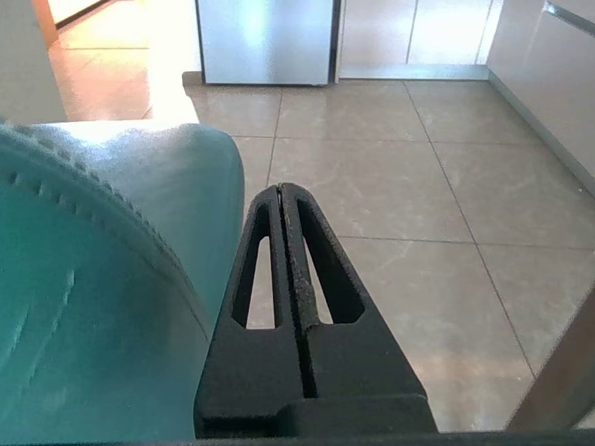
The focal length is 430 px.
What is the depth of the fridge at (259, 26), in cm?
202.8
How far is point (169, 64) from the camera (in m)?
2.44
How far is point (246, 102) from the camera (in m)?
2.05
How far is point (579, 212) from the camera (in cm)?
129.9
